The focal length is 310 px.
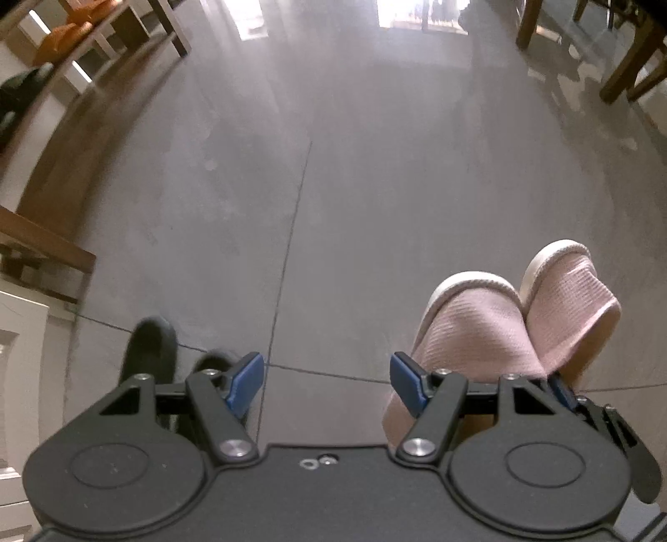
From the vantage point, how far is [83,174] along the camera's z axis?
0.434 meters

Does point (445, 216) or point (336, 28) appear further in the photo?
point (336, 28)

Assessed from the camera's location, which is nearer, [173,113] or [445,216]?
[445,216]

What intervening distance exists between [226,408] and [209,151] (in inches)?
21.50

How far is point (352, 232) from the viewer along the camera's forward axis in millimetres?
438

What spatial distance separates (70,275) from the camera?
1.533 ft

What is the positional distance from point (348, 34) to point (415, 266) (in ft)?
1.964

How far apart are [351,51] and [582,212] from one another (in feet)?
1.897

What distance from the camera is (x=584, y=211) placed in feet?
1.346

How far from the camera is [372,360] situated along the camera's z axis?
1.282 ft

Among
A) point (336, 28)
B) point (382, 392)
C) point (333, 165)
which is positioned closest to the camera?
point (382, 392)

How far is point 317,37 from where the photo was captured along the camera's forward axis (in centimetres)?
57.6

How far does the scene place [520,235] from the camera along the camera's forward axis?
413mm

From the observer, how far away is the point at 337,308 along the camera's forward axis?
412 millimetres

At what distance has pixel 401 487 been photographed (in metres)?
0.048

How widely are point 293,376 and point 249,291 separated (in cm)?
13.4

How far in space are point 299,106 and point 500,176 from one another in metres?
0.379

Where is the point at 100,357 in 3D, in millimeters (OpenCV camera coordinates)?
(-403, 129, 419)

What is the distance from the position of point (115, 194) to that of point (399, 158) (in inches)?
21.85

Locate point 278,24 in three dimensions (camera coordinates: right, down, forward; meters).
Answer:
(-0.144, -0.695, 0.612)

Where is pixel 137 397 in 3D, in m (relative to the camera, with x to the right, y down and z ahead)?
(-0.061, 0.036, 0.079)

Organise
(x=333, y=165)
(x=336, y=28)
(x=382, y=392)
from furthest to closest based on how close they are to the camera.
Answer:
(x=336, y=28), (x=333, y=165), (x=382, y=392)

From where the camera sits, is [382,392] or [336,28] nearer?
[382,392]
